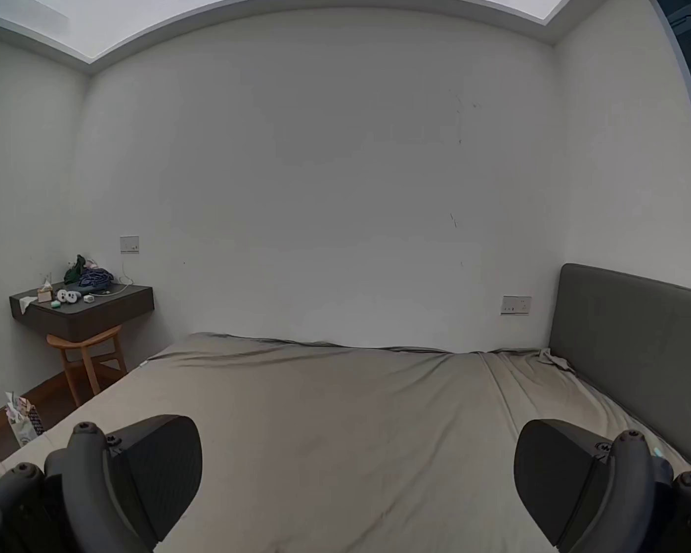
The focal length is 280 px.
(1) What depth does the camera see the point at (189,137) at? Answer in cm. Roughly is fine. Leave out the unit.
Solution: 125
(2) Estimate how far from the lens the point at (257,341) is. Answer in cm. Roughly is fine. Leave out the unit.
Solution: 135
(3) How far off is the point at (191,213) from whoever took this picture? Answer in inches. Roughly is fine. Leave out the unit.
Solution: 51
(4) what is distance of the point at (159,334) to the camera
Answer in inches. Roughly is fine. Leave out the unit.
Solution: 56
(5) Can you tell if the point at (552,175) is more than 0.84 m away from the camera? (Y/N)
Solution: Y.
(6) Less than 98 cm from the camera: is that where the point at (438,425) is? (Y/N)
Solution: Y.
